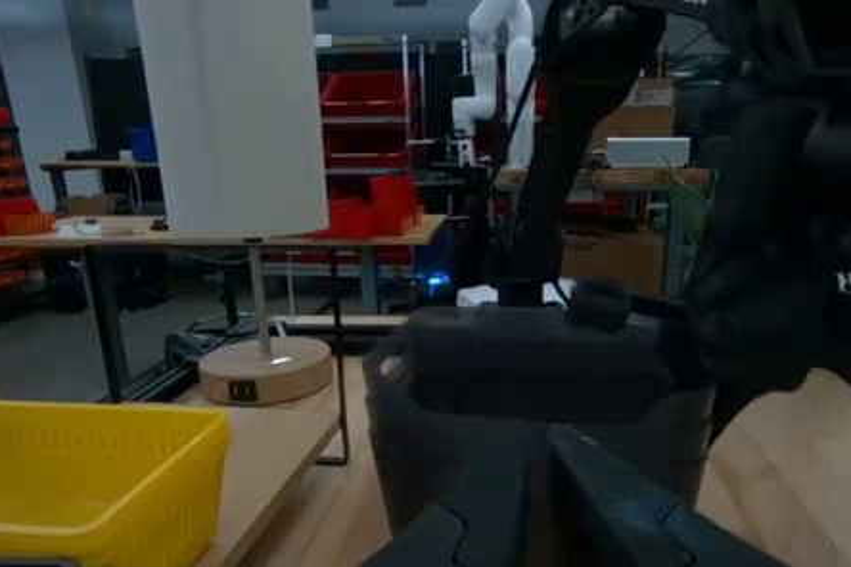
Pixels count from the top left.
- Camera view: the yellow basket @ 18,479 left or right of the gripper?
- left
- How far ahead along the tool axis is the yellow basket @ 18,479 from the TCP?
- ~8.0 in
